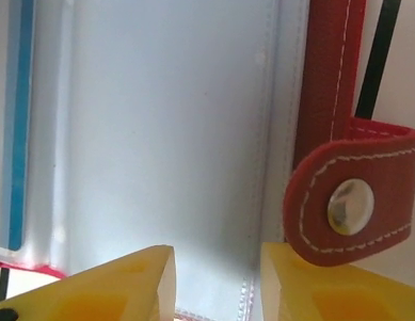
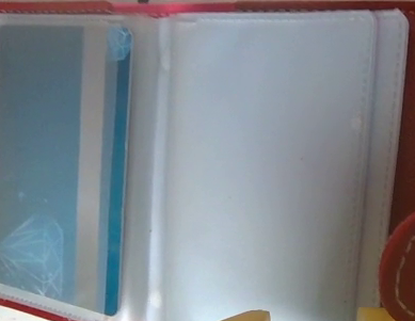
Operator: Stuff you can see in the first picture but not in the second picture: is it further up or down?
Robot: down
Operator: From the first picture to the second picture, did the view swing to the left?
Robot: yes
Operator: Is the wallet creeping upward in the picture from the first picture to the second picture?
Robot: no
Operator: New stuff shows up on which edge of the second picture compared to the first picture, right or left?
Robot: left
